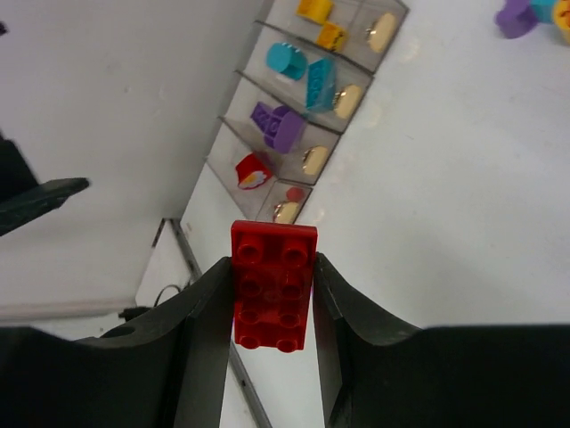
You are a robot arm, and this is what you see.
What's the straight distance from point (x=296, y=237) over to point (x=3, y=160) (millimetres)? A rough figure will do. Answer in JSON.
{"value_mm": 254}
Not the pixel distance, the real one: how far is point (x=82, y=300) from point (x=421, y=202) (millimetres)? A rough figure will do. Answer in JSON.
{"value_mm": 875}
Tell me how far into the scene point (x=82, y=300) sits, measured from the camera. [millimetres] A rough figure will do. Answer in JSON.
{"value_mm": 888}
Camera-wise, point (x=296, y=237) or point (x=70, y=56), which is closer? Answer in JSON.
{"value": "point (x=296, y=237)"}
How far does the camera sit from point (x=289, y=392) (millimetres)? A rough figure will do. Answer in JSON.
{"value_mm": 479}
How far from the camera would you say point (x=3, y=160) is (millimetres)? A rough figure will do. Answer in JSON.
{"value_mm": 259}
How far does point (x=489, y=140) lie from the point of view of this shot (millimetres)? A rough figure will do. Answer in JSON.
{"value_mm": 317}
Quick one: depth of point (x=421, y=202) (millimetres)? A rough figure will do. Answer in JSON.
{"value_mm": 361}
